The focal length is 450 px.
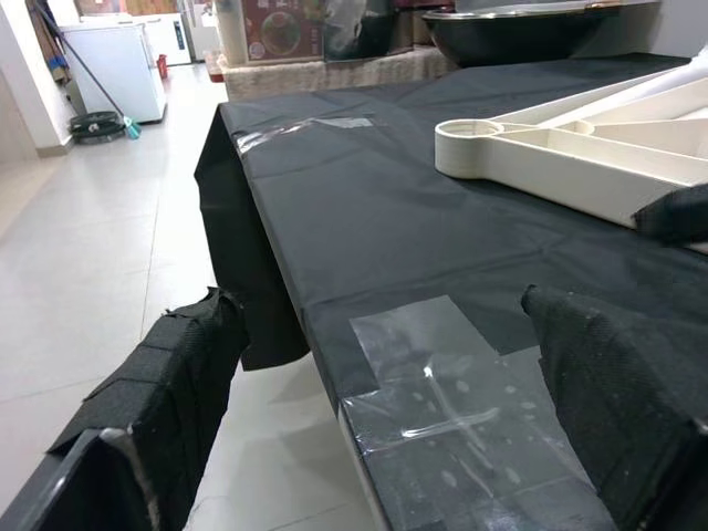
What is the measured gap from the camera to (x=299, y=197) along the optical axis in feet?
1.19

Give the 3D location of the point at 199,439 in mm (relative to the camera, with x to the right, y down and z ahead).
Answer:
(-28, 30, 81)

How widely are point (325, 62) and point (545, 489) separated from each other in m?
1.08

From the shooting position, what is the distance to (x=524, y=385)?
0.609 feet

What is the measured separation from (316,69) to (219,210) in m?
0.48

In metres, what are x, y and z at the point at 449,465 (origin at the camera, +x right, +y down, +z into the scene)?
(0.031, 0.068, 0.156)

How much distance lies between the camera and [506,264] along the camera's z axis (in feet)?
0.86

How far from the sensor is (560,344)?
9.0 cm

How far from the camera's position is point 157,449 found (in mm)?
67

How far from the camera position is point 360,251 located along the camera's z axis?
0.932ft

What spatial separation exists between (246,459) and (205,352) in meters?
0.89

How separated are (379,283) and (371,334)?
0.04m

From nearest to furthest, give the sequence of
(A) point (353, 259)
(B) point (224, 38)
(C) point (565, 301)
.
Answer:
1. (C) point (565, 301)
2. (A) point (353, 259)
3. (B) point (224, 38)

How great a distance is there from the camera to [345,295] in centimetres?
24.5

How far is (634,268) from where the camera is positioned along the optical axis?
0.836 feet

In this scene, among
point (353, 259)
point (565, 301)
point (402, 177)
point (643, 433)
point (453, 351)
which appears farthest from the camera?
point (402, 177)

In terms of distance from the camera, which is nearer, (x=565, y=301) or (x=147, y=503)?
(x=147, y=503)

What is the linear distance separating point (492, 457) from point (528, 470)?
0.01 m

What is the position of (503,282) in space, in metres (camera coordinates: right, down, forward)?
(0.079, 0.008, 0.249)

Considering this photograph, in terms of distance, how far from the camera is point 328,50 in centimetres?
105.6

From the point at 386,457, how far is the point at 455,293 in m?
0.10

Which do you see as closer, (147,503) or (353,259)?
(147,503)

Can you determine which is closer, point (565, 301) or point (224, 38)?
point (565, 301)
